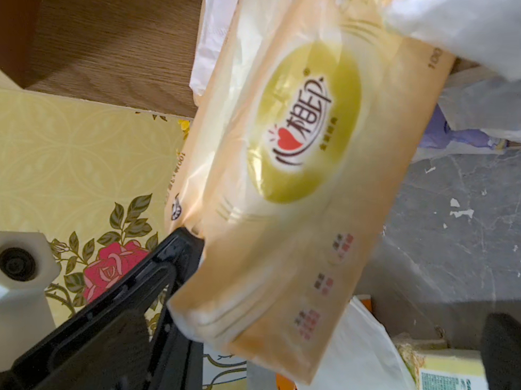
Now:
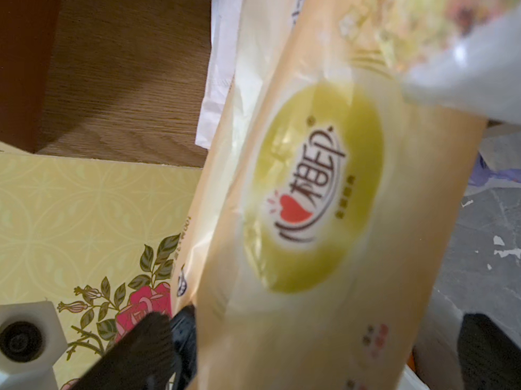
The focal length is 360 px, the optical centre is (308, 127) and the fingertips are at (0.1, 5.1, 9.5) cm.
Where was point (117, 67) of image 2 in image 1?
[108, 12]
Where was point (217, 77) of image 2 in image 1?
[212, 26]
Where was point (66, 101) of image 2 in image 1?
[56, 40]
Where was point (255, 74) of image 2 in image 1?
[256, 30]
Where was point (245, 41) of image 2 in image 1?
[248, 0]
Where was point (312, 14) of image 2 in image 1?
out of view
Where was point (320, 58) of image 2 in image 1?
[317, 22]
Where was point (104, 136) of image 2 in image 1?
[93, 78]
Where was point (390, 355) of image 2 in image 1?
[352, 257]
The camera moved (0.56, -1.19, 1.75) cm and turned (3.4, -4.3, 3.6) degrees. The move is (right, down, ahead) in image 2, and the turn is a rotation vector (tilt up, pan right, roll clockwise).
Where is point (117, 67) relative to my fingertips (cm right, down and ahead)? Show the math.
Same point in image 1: (108, 12)
Lens distortion: small
With the camera's turn undone = (108, 12) rotated by (-3.4, 4.3, -3.6) degrees = (139, 50)
Parallax in x = 139 - 117 = 22 px
Pixels from centre = 139 - 308 = -169 px
Depth = (focal length * move right - pixels from centre * move ahead) / parallax = (360 * 0.56 - (-169) * 1.75) / 22 = (201.6 - (-295.75)) / 22 = 497.35 / 22 = 22.6 cm
Right of the camera: about -12.0 cm
Down from the camera: about -3.5 cm
Offset = (right, down, depth) - fingertips = (-12.0, -3.5, 22.6) - (0.1, 5.1, 9.5) = (-12.1, -8.6, 13.1) cm
Between the fingers? no
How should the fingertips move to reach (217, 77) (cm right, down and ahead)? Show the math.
Same point in image 1: (212, 26)
Lens distortion: small, but non-square pixels can throw off triangulation
Depth by eye: about 18.4 cm
Right of the camera: about -4.7 cm
Down from the camera: about -2.4 cm
Offset = (right, down, depth) - fingertips = (-4.7, -2.4, 18.4) - (0.1, 5.1, 9.5) = (-4.8, -7.5, 8.9) cm
Between the fingers? no
